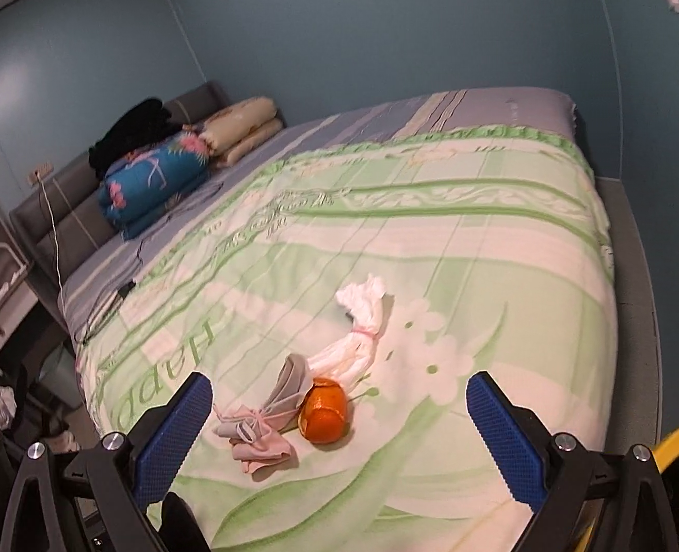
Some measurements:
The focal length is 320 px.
point (360, 538) range from camera: 0.168m.
nearest to cam (point (394, 252)|point (133, 169)): Point (394, 252).
camera depth of point (555, 417): 0.185m.
sensor-to-point (491, 200) distance: 0.407m.
point (555, 417)–point (491, 200) distance: 0.314m.
nearest to cam (point (134, 438)|point (462, 457)): Point (134, 438).
